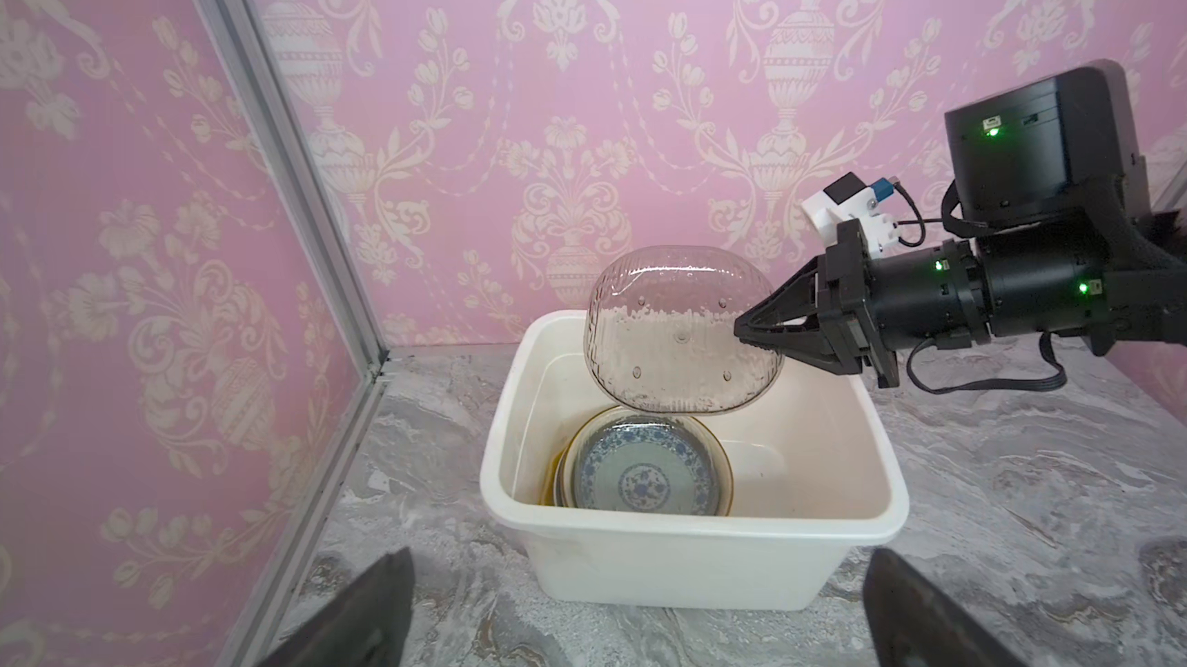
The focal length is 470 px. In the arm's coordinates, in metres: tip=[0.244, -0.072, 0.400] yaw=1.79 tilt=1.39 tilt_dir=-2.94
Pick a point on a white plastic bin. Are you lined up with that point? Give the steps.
White plastic bin: pixel (820, 488)
Spot straight below the gripper: below the picture
Offset right in the picture ~ 0.208 m
Offset up in the picture ~ 0.232 m
Picture right, in the arm's axes = (cos(yaw), sin(yaw)) = (cos(1.79), sin(1.79)) = (-0.217, 0.976)
Picture up, in the arm's axes = (-sin(yaw), cos(yaw)) = (-0.976, -0.217)
Move = offset right * picture right + offset up * picture up = 0.208 * (-0.217, 0.976) + 0.232 * (-0.976, -0.217) = (-0.272, 0.153) m
Target = tip + move = (0.244, -0.072) + (-0.272, 0.153) = (-0.028, 0.081) m
Length of the move = sqrt((-0.272)**2 + 0.153**2) = 0.312 m
Lined up (within 0.02 m)? 0.312 >= 0.02, so no
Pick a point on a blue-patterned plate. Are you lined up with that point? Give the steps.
Blue-patterned plate: pixel (645, 462)
Spot straight below the gripper: below the picture
Offset right in the picture ~ 0.030 m
Offset up in the picture ~ 0.271 m
Picture right, in the arm's axes = (cos(yaw), sin(yaw)) = (cos(1.79), sin(1.79)) = (-0.217, 0.976)
Picture up, in the arm's axes = (-sin(yaw), cos(yaw)) = (-0.976, -0.217)
Move = offset right * picture right + offset up * picture up = 0.030 * (-0.217, 0.976) + 0.271 * (-0.976, -0.217) = (-0.271, -0.030) m
Target = tip + move = (0.244, -0.072) + (-0.271, -0.030) = (-0.027, -0.102) m
Length of the move = sqrt((-0.271)**2 + (-0.030)**2) = 0.273 m
Lined up (within 0.02 m)? 0.273 >= 0.02, so no
